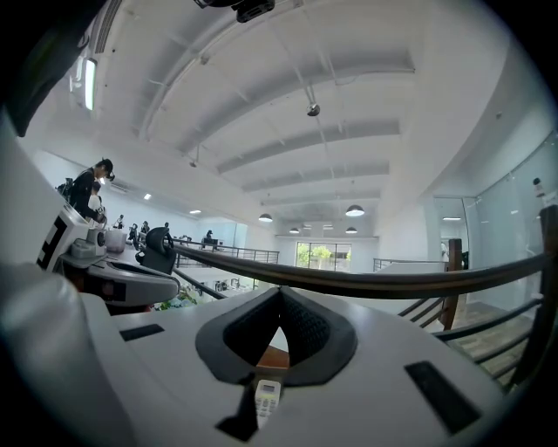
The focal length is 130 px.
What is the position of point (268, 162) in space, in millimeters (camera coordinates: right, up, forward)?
(-377, 1890, 4016)

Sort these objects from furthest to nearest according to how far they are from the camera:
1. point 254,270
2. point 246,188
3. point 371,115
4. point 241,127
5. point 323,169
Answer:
point 246,188 > point 323,169 > point 241,127 > point 371,115 > point 254,270

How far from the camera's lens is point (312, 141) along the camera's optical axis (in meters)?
2.94

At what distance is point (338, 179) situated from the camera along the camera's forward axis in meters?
4.15

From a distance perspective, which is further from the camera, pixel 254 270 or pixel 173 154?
pixel 173 154

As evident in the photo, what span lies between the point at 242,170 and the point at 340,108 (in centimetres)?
357.0

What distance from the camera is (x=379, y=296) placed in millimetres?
319

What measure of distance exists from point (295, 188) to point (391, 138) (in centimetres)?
357.0

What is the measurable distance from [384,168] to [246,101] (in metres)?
4.12

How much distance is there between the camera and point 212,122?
7.965 ft

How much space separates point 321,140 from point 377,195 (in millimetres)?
3337

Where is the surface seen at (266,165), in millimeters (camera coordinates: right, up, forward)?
(-446, 1859, 4149)

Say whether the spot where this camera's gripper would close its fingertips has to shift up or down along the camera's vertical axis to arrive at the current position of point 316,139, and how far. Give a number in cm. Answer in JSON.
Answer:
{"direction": "up", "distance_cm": 208.7}

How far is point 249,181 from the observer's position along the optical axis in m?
5.15

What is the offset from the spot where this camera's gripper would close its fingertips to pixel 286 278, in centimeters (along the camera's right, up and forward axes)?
(3.1, -15.8, 36.6)

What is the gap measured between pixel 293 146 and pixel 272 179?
1943 mm

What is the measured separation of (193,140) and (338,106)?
3598 mm

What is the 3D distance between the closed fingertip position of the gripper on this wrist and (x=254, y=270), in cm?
47.6

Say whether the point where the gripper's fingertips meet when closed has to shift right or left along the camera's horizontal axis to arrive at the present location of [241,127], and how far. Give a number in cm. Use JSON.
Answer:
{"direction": "left", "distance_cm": 90.4}

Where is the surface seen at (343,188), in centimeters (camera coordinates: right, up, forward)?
(238.0, 126.8, 462.4)

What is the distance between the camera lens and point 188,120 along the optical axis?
226.7 centimetres

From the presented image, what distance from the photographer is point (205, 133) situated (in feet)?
8.74

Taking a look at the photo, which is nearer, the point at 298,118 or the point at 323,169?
the point at 298,118

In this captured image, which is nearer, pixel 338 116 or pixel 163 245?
pixel 163 245

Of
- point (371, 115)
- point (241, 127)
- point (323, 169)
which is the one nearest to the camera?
point (371, 115)

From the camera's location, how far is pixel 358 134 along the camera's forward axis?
2.43 meters

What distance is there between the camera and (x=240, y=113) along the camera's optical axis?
7.014ft
